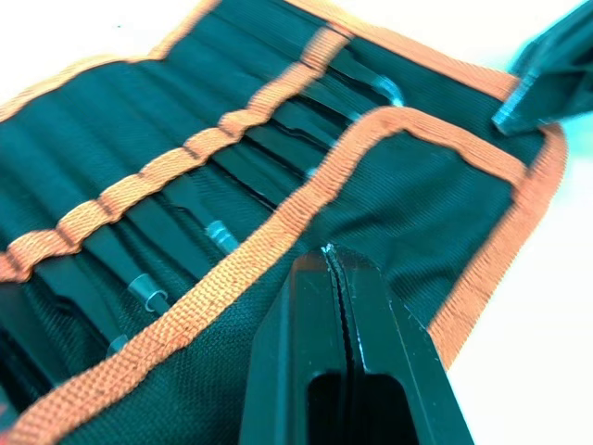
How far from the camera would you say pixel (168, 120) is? Pixel (168, 120) sits about 5 inches away.
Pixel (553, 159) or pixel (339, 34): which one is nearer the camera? Pixel (553, 159), I think.
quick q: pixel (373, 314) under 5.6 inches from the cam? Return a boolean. true
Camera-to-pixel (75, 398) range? Depth: 3 inches.
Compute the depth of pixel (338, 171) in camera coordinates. Looks like 4 inches.
